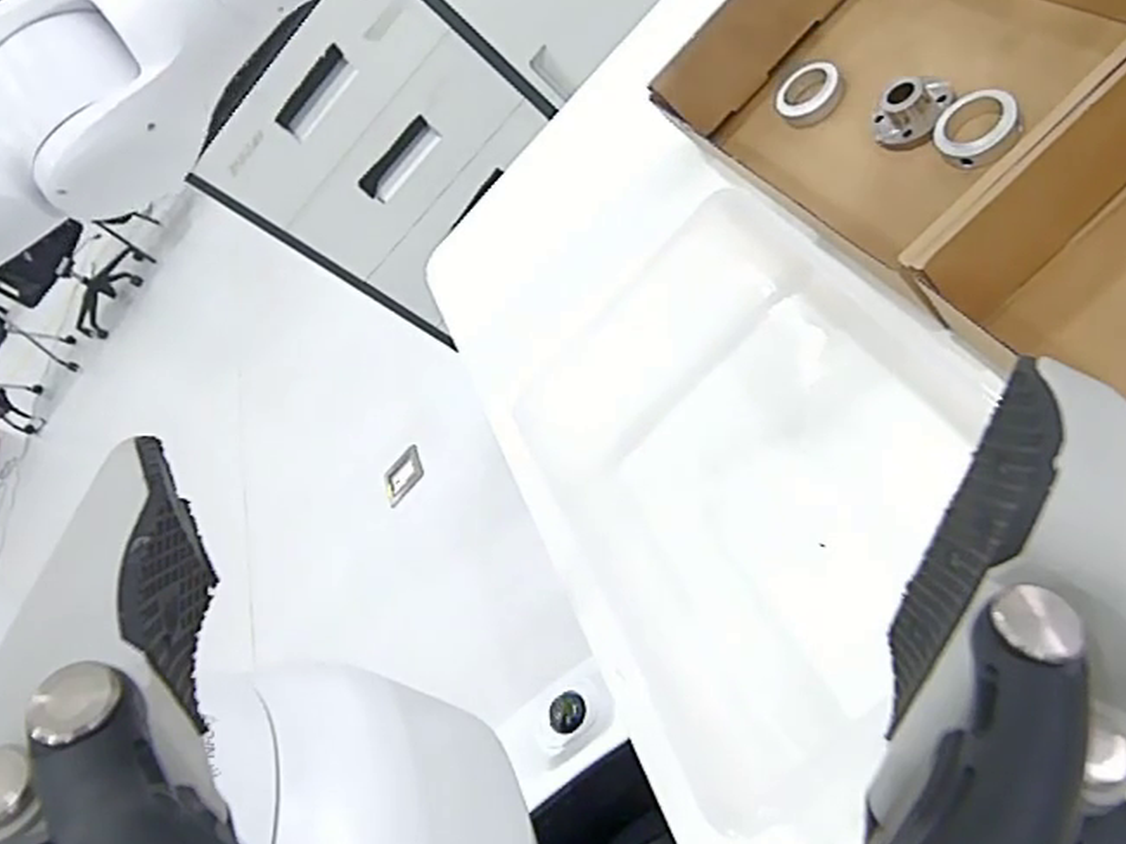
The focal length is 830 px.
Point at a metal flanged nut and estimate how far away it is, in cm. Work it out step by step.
Position in the image: (962, 153)
Edge pixels: (939, 153), (1013, 98)
Apparent size = sqrt((1013 - 939)**2 + (153 - 98)**2) = 92 px
Real size ~ 5.5 cm
Distance from the camera = focal length * real size / apparent size = 830 * 5.5 / 92 = 49.6 cm
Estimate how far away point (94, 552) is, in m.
0.098
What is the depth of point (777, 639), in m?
0.445
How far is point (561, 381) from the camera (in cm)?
67.7
